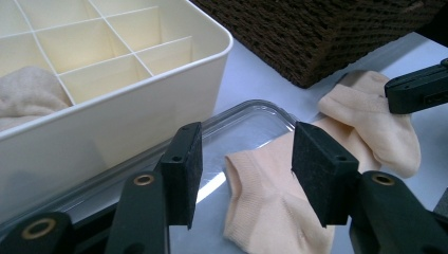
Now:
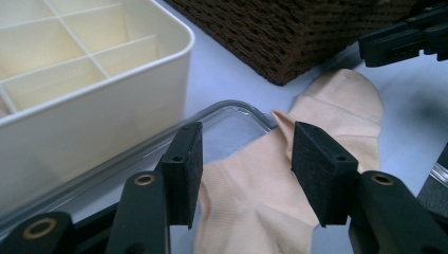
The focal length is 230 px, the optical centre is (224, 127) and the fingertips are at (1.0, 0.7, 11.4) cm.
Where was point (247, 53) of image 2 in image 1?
[273, 56]
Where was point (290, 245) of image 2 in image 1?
[314, 229]
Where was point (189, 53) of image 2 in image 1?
[227, 55]
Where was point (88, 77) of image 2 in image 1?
[133, 73]
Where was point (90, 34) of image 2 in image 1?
[129, 34]
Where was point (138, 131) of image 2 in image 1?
[176, 124]
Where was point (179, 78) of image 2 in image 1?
[214, 78]
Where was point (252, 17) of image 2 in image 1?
[280, 22]
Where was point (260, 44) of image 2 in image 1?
[286, 48]
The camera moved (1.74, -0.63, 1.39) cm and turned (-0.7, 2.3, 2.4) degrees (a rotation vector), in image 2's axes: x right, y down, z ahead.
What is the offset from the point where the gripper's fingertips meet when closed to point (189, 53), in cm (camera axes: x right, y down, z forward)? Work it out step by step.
Match in image 1: (227, 55)
Lens distortion: small
Without the rotation = (227, 55) rotated by (0.7, -2.3, -2.4) degrees = (215, 52)
Disparity in x = 215 − 189 = 26 px
Pixels from centre = 215 − 224 = -9 px
Depth = (focal length × move right − pixels from centre × move ahead) ÷ disparity = (230 × 1.74 − (-9) × 1.39) ÷ 26 = (400.2 − (-12.51)) ÷ 26 = 412.71 ÷ 26 = 15.9 cm
Right of the camera = (x − centre x) × depth ÷ focal length = (189 − 224) × 15.9 ÷ 230 = -2.4 cm
Down from the camera = (y − centre y) × depth ÷ focal length = (53 − 127) × 15.9 ÷ 230 = -5.1 cm
From the fingertips = (right, down, depth) − fingertips = (-2.4, -5.1, 15.9) − (1.0, 0.7, 11.4) = (-3.4, -5.8, 4.5) cm
Would closing now pinch that exact spot? no
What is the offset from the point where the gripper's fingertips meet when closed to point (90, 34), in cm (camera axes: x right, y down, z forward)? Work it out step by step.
Match in image 1: (129, 34)
Lens distortion: small
Without the rotation = (129, 34) rotated by (0.7, -2.3, -2.4) degrees = (114, 33)
Disparity in x = 114 − 90 = 24 px
Pixels from centre = 114 − 224 = -110 px
Depth = (focal length × move right − pixels from centre × move ahead) ÷ disparity = (230 × 1.74 − (-110) × 1.39) ÷ 24 = (400.2 − (-152.9)) ÷ 24 = 553.1 ÷ 24 = 23.0 cm
Right of the camera = (x − centre x) × depth ÷ focal length = (90 − 224) × 23.0 ÷ 230 = -13.4 cm
Down from the camera = (y − centre y) × depth ÷ focal length = (34 − 127) × 23.0 ÷ 230 = -9.3 cm
From the fingertips = (right, down, depth) − fingertips = (-13.4, -9.3, 23.0) − (1.0, 0.7, 11.4) = (-14.4, -10.0, 11.6) cm
Would closing now pinch that exact spot? no
